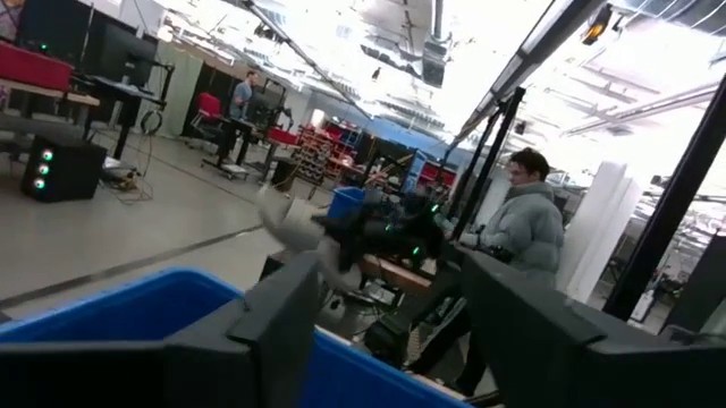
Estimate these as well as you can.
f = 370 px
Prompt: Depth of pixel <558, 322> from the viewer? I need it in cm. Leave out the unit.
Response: 6

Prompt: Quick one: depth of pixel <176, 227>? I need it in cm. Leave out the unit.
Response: 333

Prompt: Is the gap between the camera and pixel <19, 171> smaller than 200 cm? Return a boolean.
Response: False

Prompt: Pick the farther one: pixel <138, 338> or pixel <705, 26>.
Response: pixel <705, 26>

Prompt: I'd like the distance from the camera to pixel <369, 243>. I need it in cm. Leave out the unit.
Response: 66

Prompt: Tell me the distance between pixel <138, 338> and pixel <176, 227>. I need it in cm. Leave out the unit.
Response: 318

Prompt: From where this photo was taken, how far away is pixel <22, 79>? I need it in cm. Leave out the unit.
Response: 258

